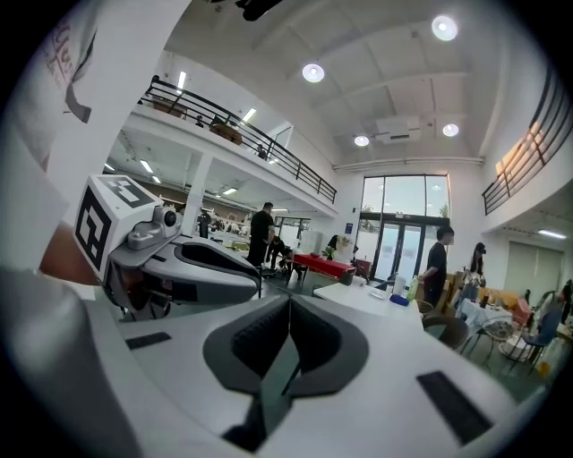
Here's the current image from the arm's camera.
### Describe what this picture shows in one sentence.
A wide-angle view past a gripper's black jaws shows a bright, high-ceilinged indoor space with a railed upper level, people standing around, tables, and tall glass doors at the back.

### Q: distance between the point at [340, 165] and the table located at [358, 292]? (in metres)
6.09

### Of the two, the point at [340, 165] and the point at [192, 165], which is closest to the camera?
point at [192, 165]

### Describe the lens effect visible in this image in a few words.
Fisheye distortion with dark corners

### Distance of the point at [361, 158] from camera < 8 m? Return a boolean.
True

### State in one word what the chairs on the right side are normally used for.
Sitting

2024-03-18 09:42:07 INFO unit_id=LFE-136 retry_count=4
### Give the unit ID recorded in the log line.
LFE-136

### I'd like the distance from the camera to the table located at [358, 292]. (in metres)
1.00

